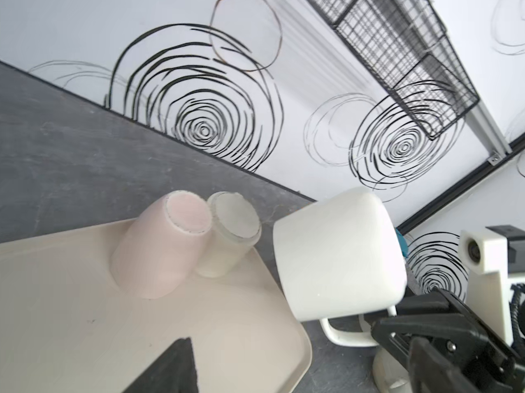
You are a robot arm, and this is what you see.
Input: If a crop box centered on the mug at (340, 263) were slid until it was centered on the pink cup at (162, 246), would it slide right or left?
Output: left
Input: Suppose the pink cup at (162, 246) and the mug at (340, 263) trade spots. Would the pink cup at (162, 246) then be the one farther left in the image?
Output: no
